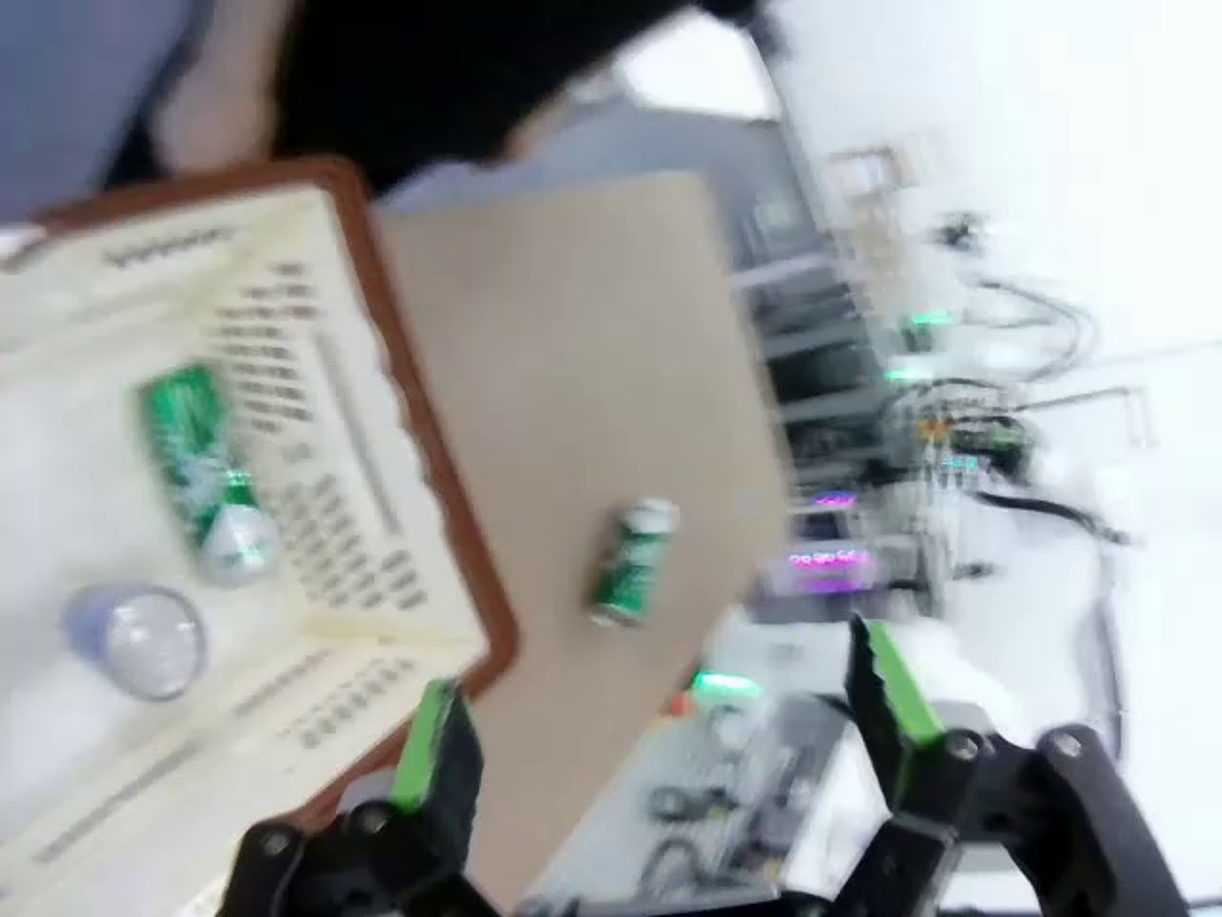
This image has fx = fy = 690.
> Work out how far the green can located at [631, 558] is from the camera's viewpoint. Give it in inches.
27.1 inches
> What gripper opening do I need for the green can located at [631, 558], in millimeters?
64 millimeters
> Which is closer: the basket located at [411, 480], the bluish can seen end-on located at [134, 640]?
the bluish can seen end-on
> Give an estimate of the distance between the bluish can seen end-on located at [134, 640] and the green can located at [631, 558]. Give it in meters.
0.503 meters
